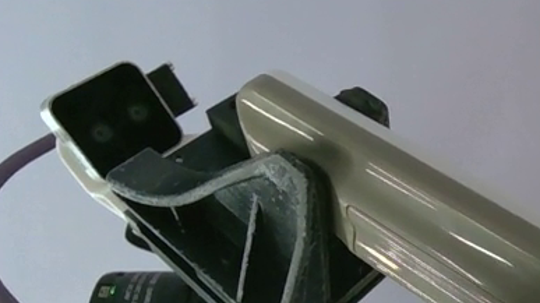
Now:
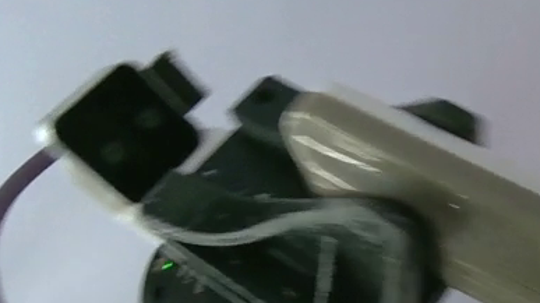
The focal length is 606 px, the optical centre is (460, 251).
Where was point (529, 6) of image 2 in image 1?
[456, 41]
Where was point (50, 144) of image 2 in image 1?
moved
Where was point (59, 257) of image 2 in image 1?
out of view
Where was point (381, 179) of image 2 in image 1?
moved
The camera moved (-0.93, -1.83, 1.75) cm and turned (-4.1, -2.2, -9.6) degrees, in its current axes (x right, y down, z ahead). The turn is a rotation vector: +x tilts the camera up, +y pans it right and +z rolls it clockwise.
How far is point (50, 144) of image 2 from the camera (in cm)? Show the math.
In image 1: it moved, so can't triangulate
Depth: about 21.4 cm
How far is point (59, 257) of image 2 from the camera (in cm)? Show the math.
In image 1: out of view, so can't triangulate
Depth: about 73.7 cm
